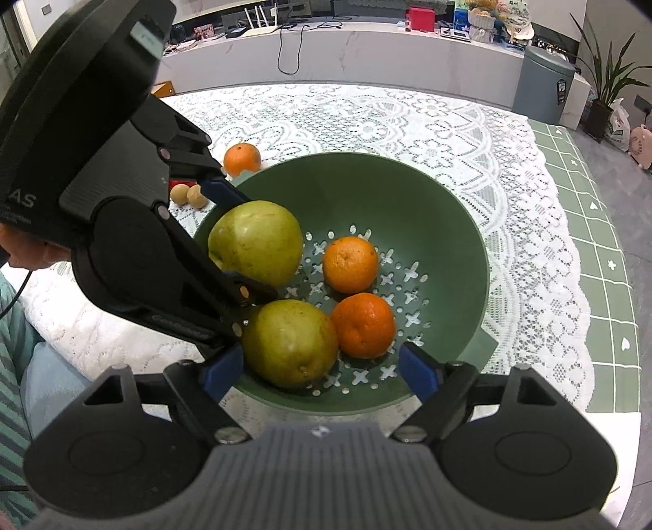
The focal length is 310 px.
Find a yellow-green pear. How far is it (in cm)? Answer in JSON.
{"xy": [290, 343], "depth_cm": 16.9}
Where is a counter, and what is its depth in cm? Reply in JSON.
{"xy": [326, 53], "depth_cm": 125.3}
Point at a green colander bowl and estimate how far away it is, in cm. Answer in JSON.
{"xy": [448, 228], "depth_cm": 20.9}
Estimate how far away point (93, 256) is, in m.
0.08
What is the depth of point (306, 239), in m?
0.28
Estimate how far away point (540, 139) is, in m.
0.37
